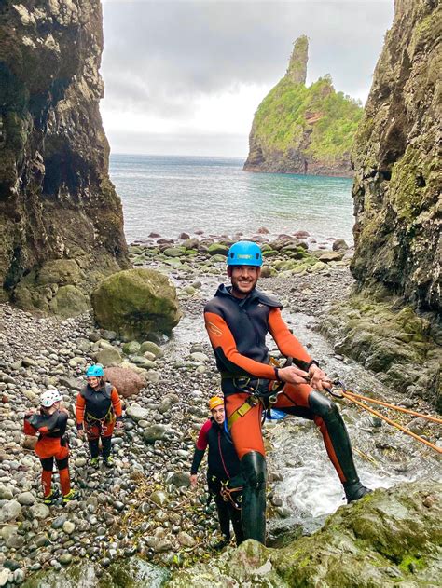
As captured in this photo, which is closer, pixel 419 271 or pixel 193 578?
pixel 193 578

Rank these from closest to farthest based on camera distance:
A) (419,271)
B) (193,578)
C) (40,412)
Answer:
(193,578)
(40,412)
(419,271)

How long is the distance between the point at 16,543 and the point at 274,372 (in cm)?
506

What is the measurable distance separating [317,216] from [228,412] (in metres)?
58.3

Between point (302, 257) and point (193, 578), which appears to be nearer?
point (193, 578)

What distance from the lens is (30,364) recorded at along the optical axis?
12.5m

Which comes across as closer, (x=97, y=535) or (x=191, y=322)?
(x=97, y=535)

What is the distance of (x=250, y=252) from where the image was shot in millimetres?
6203

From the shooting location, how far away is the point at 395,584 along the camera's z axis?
3262 millimetres

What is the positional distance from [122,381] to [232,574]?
8.82 meters

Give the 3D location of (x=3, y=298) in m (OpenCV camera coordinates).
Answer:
(-7.74, 0.17, 15.09)

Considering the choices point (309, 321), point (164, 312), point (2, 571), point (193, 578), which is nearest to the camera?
point (193, 578)

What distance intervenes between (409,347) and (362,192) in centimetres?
1033

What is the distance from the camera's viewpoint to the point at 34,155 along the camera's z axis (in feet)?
55.5

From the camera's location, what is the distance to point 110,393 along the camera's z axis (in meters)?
8.44

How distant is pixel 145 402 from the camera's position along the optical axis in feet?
38.7

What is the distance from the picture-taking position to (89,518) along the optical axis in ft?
24.2

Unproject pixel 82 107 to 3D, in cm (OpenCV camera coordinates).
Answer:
(-691, -930, 2117)

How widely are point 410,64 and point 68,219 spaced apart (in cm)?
1647

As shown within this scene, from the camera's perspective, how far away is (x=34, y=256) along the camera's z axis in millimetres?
17234

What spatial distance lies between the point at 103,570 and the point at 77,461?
105 inches

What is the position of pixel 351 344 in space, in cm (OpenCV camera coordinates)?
(479, 185, 1562)

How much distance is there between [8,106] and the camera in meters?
13.6
